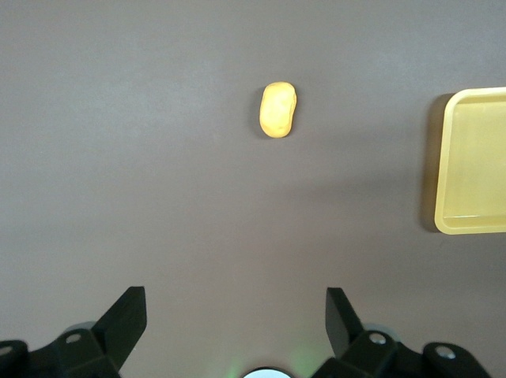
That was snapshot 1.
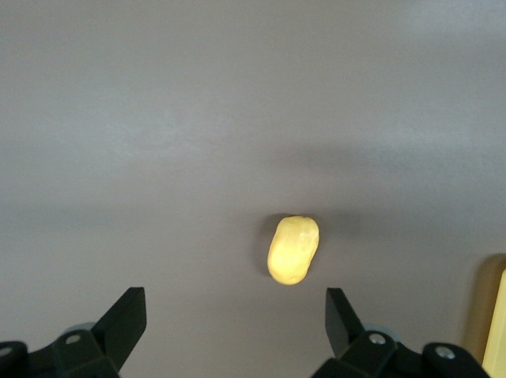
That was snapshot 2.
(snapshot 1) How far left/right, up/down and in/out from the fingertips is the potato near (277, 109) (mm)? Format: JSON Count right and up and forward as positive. {"right_mm": 45, "up_mm": 169, "forward_mm": 354}
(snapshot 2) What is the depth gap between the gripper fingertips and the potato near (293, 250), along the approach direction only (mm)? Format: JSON {"answer_mm": 206}
